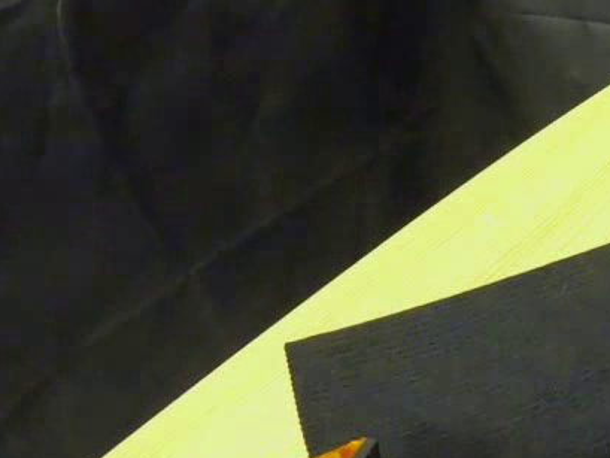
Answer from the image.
(1) How far does the camera sit from the surface at (x=222, y=133)?
1. 50.5 centimetres
2. 107.9 centimetres
Solution: 1. 50.5 centimetres
(2) The surface at (x=531, y=427): more than 28 centimetres from the lens or not?
1. Yes
2. No
Solution: 2. No
(3) Which of these is closer to the viewer: the surface at (x=337, y=297) or the surface at (x=272, y=94)?
1. the surface at (x=272, y=94)
2. the surface at (x=337, y=297)
Solution: 2. the surface at (x=337, y=297)
(4) Along the camera's viewing axis, how much farther is the surface at (x=345, y=170) than the surface at (x=175, y=223)?
1. 5.5 centimetres
2. 2.7 centimetres
3. 11.2 centimetres
4. 1.3 centimetres
Solution: 3. 11.2 centimetres
(5) The surface at (x=318, y=108) — depth?
1. 56.6 centimetres
2. 184.1 centimetres
3. 102.1 centimetres
Solution: 1. 56.6 centimetres
